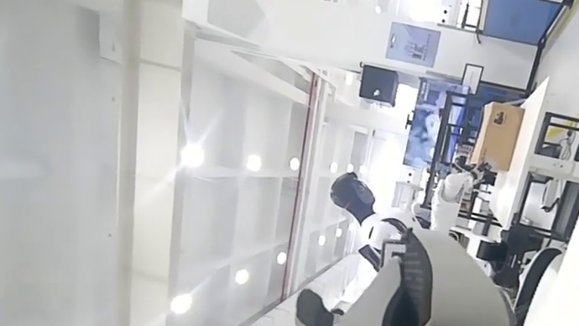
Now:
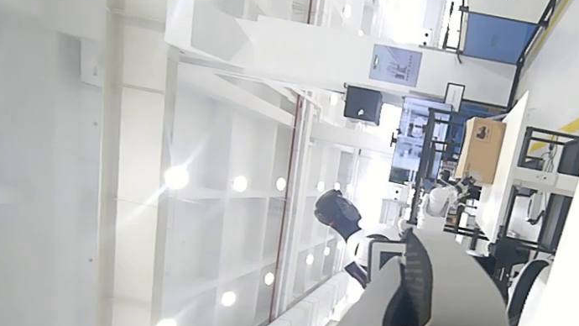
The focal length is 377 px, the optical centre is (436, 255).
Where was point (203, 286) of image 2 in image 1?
[217, 264]
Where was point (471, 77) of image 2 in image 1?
[490, 58]
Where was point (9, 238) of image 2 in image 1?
[33, 210]
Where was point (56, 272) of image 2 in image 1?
[78, 245]
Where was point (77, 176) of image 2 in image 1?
[97, 151]
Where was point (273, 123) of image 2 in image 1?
[288, 101]
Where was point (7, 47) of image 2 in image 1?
[28, 20]
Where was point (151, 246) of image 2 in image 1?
[168, 222]
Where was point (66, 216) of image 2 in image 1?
[87, 190]
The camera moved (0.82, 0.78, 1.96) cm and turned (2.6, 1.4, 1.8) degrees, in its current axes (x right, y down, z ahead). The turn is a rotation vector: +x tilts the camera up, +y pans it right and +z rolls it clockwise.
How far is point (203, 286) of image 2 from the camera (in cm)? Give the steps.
In image 1: (217, 264)
Lens distortion: small
Without the rotation = (217, 264) rotated by (-2.6, -1.4, -1.8) degrees = (205, 289)
Parallax in y = 289 - 286 = 3 px, too small to triangulate
Depth by eye ≈ 388.7 cm
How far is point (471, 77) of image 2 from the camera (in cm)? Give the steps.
In image 1: (490, 58)
Lens distortion: small
Without the rotation = (490, 58) rotated by (-2.6, -1.4, -1.8) degrees = (474, 78)
Parallax in x = 474 - 471 = 3 px, too small to triangulate
Depth by eye ≈ 509.1 cm
